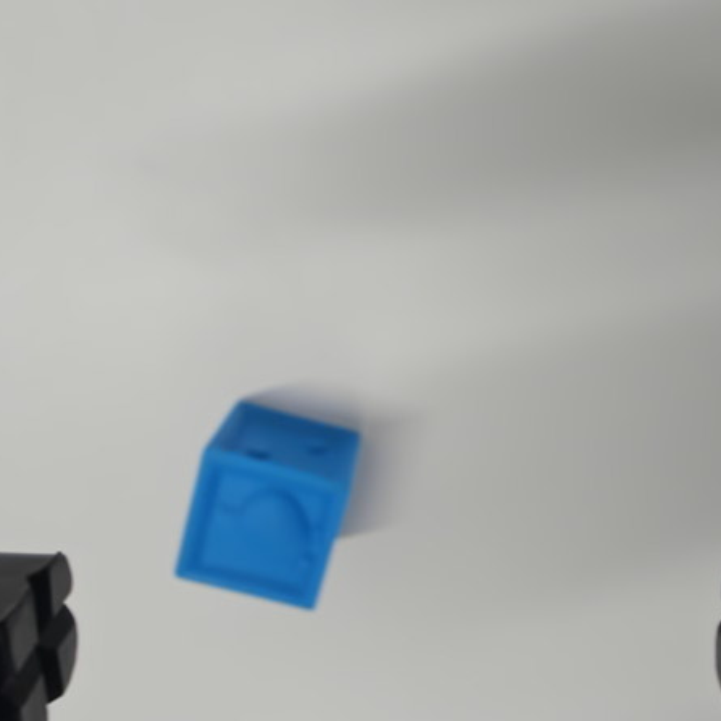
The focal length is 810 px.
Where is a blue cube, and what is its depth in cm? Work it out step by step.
Location: (275, 483)
Edge pixels: (247, 592), (291, 415)
Apparent size = sqrt((291 - 247)**2 + (592 - 415)**2) = 182 px
True size ~ 7.2 cm
Depth = focal length * true size / apparent size = 810 * 7.2 / 182 = 32.0 cm
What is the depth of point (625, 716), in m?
0.38
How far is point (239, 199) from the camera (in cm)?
31.6
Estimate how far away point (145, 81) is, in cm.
30.4
